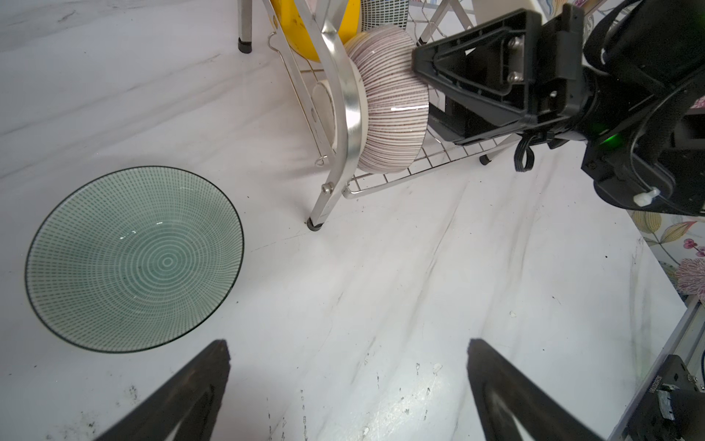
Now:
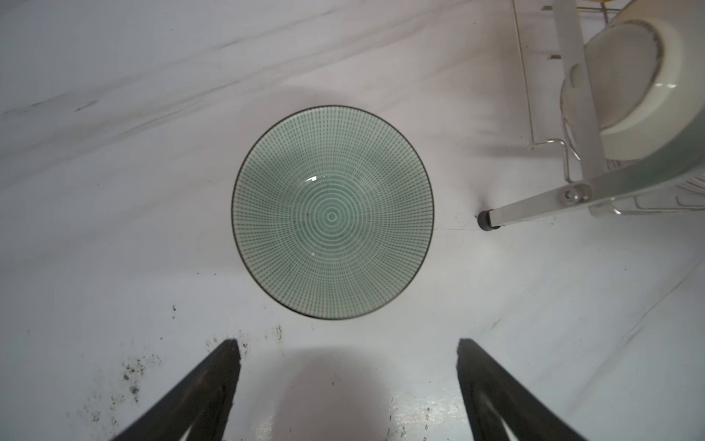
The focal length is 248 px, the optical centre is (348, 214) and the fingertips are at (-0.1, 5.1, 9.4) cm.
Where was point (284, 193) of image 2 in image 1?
[104, 255]
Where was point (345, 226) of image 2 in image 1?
[183, 266]
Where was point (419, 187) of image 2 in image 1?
[230, 214]
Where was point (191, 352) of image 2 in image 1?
out of view
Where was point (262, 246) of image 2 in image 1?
[79, 310]
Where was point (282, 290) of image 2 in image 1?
[110, 341]
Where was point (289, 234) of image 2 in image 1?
[120, 291]
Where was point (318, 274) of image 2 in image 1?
[158, 316]
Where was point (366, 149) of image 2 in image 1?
[182, 195]
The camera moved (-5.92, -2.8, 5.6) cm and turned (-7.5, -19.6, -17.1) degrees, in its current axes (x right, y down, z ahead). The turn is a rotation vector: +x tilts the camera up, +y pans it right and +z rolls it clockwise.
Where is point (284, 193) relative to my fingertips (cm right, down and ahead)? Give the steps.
Match in image 1: (104, 255)
Lens distortion: small
With the camera's turn undone = (104, 255) rotated by (7.5, 19.6, 17.1) degrees = (235, 170)
Parallax in x = 235 - 284 = -49 px
Pixels from centre = 235 - 348 = -113 px
Depth = (focal length × move right - pixels from centre × move ahead) / parallax = (248 × (-5.92) - (-113) × 5.6) / (-49) = (-1468.16 - (-632.8)) / (-49) = -835.36 / (-49) = 17.0 cm
Right of the camera = (x - centre x) × depth / focal length = (284 - 348) × 17.0 / 248 = -4.4 cm
Down from the camera = (y - centre y) × depth / focal length = (193 - 214) × 17.0 / 248 = -1.4 cm
Offset = (right, down, depth) - fingertips = (-4.4, -1.4, 17.0) - (-0.1, 5.1, 9.4) = (-4.3, -6.5, 7.6) cm
Between the fingers? no
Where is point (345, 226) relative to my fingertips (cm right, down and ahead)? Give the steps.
Match in image 1: (183, 266)
Lens distortion: small
With the camera's turn undone = (183, 266) rotated by (7.5, 19.6, 17.1) degrees = (284, 196)
Parallax in x = 284 - 345 = -61 px
Pixels from centre = 284 - 348 = -64 px
Depth = (focal length × move right - pixels from centre × move ahead) / parallax = (248 × (-5.92) - (-64) × 5.6) / (-61) = (-1468.16 - (-358.4)) / (-61) = -1109.76 / (-61) = 18.2 cm
Right of the camera = (x - centre x) × depth / focal length = (345 - 348) × 18.2 / 248 = -0.2 cm
Down from the camera = (y - centre y) × depth / focal length = (226 - 214) × 18.2 / 248 = 0.9 cm
Offset = (right, down, depth) - fingertips = (-0.2, 0.9, 18.2) - (-0.1, 5.1, 9.4) = (-0.1, -4.2, 8.8) cm
Between the fingers? no
